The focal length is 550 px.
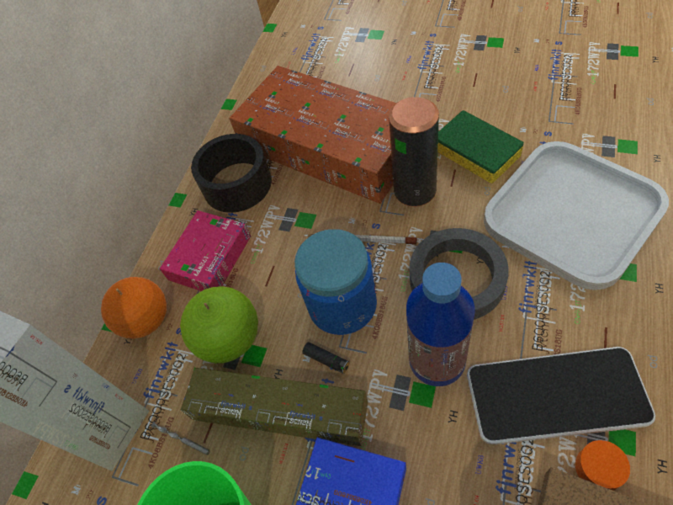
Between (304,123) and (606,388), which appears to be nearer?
(606,388)

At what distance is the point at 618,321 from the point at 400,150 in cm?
28.9

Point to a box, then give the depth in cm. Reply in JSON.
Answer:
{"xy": [277, 406], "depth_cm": 52.9}

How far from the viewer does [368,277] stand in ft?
1.772

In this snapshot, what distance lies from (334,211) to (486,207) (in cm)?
18.5

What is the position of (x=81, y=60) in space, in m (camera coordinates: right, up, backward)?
(-0.379, 0.285, -0.815)

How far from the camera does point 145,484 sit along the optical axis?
540 mm

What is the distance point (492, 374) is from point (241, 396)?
0.816 feet

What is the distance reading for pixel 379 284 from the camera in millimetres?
627

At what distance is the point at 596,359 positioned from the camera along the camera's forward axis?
540 mm

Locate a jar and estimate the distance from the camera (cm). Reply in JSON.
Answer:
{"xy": [336, 281], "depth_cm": 52.0}

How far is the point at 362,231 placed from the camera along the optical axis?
2.200 feet

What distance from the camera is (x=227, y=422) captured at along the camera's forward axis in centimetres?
55.1

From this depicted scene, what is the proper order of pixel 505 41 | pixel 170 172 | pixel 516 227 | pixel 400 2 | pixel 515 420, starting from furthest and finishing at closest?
pixel 170 172 > pixel 400 2 > pixel 505 41 > pixel 516 227 > pixel 515 420

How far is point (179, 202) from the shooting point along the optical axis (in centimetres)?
73.5

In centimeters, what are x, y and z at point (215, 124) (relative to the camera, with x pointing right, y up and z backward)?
(-17.8, 18.9, -80.9)

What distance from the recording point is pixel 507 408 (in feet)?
1.725

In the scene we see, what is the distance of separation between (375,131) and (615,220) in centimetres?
29.7

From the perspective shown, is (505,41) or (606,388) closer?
(606,388)
